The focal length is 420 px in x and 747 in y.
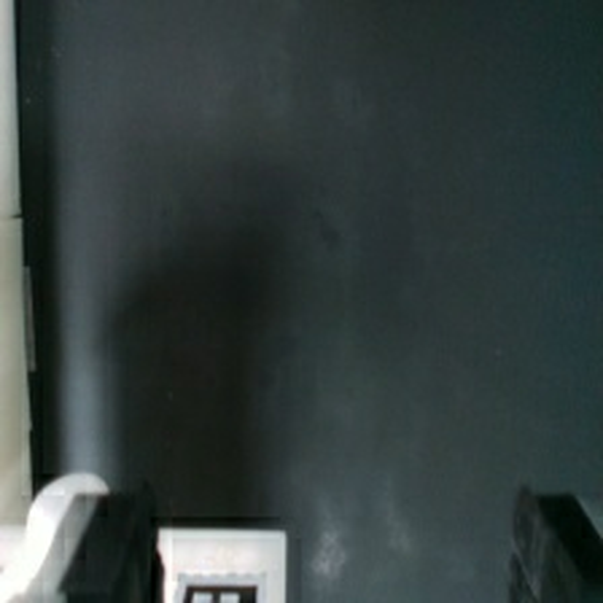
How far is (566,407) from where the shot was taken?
0.618 ft

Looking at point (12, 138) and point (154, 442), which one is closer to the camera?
point (12, 138)

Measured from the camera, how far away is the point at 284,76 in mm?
167

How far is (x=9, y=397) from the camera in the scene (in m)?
0.169

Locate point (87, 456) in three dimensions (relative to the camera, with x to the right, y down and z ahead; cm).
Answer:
(-9.5, 3.9, 18.6)

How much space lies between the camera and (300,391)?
18.5cm

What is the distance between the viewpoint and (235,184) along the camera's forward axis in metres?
0.172

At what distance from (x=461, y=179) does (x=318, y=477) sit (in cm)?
9.4

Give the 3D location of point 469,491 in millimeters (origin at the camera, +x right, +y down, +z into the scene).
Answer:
(74, 49, 193)

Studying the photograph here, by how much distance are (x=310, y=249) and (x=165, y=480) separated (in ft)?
0.283

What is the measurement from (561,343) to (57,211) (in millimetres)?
212

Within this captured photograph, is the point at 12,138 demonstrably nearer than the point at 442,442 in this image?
Yes

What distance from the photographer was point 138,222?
0.173 m

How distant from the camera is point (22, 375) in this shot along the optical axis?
17.6 cm

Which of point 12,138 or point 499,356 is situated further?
point 499,356

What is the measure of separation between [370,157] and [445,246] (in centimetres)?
3.8

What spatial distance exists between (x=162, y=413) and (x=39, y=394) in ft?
0.170

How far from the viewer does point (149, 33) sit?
164 millimetres

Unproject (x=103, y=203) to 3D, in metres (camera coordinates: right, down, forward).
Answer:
(-0.081, -0.021, 0.172)

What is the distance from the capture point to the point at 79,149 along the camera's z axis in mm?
168

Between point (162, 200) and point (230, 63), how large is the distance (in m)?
0.041
